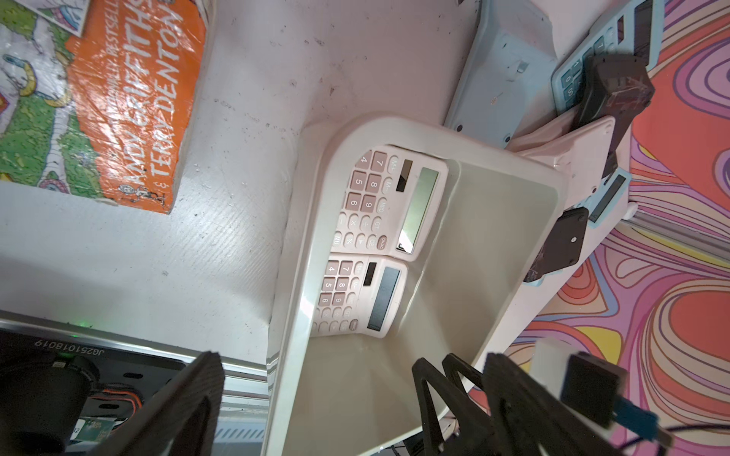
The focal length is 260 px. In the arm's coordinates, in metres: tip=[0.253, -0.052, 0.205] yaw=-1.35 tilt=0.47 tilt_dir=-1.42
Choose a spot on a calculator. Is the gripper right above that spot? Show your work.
Calculator: at (363, 282)
Where the gripper would land: (323, 284)
Gap right in the image ≈ 0.083 m
Gap up in the image ≈ -0.126 m
Image right, in the arm's axes = (cos(yaw), sin(yaw)) = (cos(-1.35), sin(-1.35)) = (0.219, -0.976)
Image up, in the arm's axes = (-sin(yaw), cos(yaw)) = (0.976, 0.219)
Move = gap right × image right + gap up × image up = 0.083 × (0.219, -0.976) + (-0.126) × (0.976, 0.219) = (-0.105, -0.109) m
Target = tip + move = (0.253, -0.052) + (-0.105, -0.109) = (0.148, -0.161) m
Length of the move = √((-0.105)² + (-0.109)²) = 0.151 m
Lined up (within 0.02 m)? 0.151 ≥ 0.02, so no
